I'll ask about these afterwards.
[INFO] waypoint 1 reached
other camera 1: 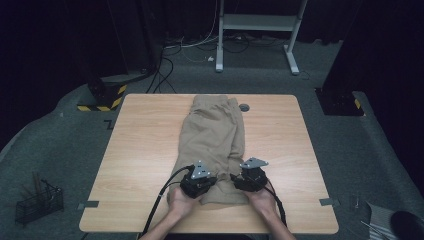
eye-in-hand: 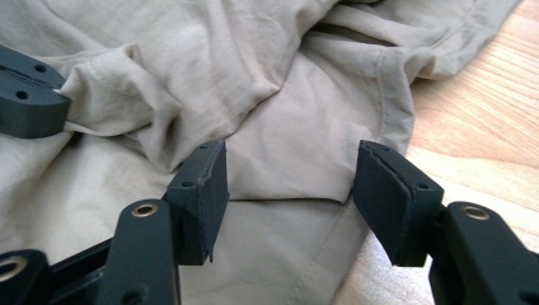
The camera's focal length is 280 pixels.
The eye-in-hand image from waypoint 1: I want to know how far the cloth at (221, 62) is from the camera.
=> About 4.7 inches from the camera.
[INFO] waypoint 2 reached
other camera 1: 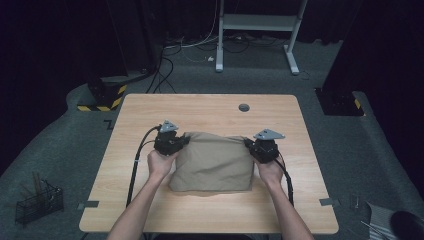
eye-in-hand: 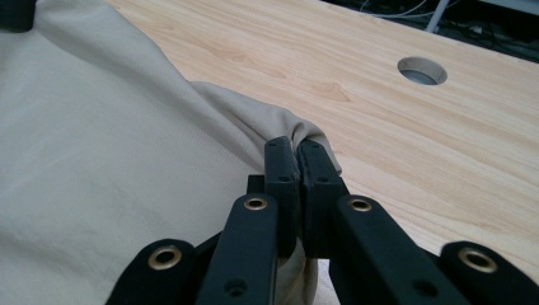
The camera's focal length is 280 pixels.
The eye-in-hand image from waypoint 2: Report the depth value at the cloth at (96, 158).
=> About 6.2 inches from the camera.
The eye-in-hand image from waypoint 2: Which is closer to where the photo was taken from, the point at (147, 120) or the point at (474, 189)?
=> That's the point at (147, 120).
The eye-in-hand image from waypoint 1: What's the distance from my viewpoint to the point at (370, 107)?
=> Close to 4.4 inches.
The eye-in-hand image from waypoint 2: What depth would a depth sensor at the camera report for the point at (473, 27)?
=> Roughly 64.4 inches from the viewpoint.
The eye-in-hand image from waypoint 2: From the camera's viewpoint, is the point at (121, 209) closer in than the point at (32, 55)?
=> yep
